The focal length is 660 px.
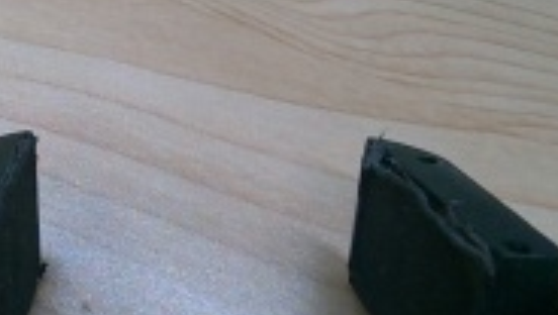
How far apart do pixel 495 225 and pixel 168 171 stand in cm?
6.1

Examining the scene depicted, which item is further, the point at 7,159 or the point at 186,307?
the point at 186,307

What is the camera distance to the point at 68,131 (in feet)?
0.400

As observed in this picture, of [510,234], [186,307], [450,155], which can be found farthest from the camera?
[450,155]

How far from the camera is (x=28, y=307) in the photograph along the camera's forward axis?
92 millimetres

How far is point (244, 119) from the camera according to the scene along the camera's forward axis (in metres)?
0.132

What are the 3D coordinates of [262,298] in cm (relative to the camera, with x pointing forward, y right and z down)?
(10.9, -0.3, 2.3)

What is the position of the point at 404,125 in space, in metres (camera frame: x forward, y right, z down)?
(0.139, 0.024, -0.006)

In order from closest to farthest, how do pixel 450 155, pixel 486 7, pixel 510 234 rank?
pixel 510 234 → pixel 450 155 → pixel 486 7

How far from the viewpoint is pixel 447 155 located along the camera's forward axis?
13.6 cm

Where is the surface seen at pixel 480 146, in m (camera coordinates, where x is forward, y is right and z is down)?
(0.139, 0.038, -0.002)

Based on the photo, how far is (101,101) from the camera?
0.420 feet

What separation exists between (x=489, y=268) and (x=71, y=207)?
0.070 metres

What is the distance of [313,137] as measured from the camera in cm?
13.3

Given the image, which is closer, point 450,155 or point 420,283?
point 420,283

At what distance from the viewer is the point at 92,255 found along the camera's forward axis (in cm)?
10.8

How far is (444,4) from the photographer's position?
165mm

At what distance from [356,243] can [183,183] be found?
1.31 inches

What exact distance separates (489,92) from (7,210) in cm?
10.8

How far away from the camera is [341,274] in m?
0.116

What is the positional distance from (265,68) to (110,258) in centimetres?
5.5

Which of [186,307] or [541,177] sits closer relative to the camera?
[186,307]
